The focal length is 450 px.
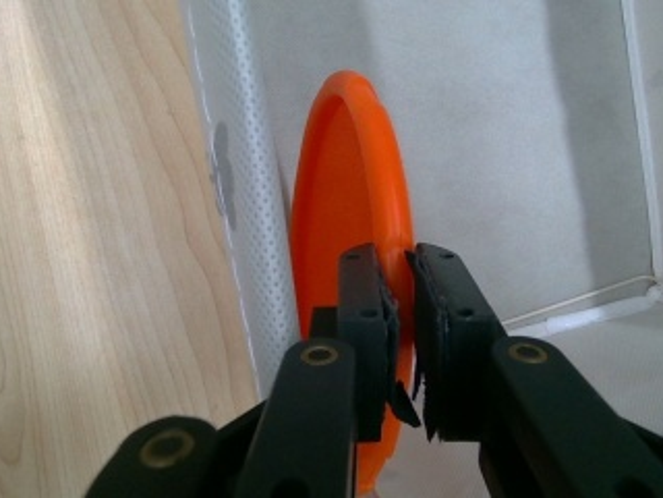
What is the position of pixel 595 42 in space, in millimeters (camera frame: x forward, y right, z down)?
(287, 175, -137)

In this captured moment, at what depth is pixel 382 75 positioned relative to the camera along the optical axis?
0.878 ft

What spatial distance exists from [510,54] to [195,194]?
0.212m

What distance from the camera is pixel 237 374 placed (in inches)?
10.36

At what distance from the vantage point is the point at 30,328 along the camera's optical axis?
0.803 ft

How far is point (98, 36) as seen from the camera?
0.241 meters

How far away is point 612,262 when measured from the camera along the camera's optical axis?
296mm

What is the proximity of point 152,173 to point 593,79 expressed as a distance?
0.928 ft

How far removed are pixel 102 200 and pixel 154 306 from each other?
2.47 inches

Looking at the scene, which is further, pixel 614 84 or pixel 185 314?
pixel 614 84

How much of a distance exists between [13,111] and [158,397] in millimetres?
167

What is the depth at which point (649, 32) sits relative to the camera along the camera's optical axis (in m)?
0.279

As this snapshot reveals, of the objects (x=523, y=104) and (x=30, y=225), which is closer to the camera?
(x=30, y=225)

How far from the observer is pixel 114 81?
24.3 centimetres

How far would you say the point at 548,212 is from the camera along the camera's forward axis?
288mm

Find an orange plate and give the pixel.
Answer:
[351, 208]

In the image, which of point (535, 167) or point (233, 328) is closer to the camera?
point (233, 328)

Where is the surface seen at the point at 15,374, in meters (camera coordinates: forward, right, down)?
(0.245, -0.166, 0.066)
